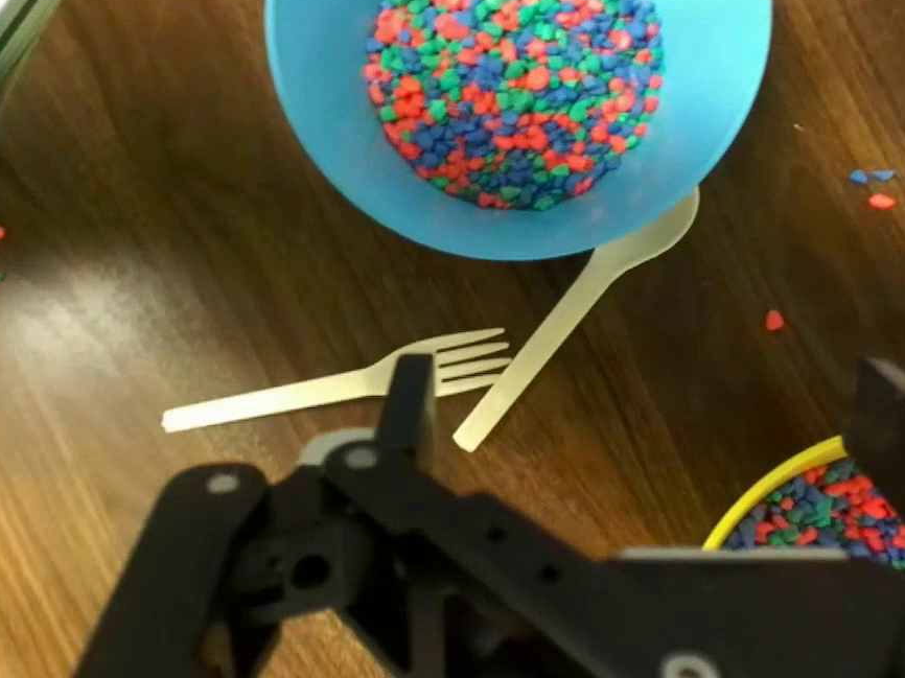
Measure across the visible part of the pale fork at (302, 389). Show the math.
Physical size ≈ 14.3 cm
Endpoints: (165, 412), (495, 357)
Apparent size = √((495 − 165)² + (412 − 357)²) = 335 px
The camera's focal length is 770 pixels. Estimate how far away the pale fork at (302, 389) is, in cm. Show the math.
Depth = focal length × physical size ÷ apparent size = 770 × 14.3 ÷ 335 = 32.9 cm
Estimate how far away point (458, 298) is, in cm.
32.8
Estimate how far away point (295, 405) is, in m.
0.325
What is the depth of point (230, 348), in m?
0.330
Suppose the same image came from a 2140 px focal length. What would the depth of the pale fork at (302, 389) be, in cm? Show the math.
Depth = focal length × physical size ÷ apparent size = 2140 × 14.3 ÷ 335 = 91.3 cm
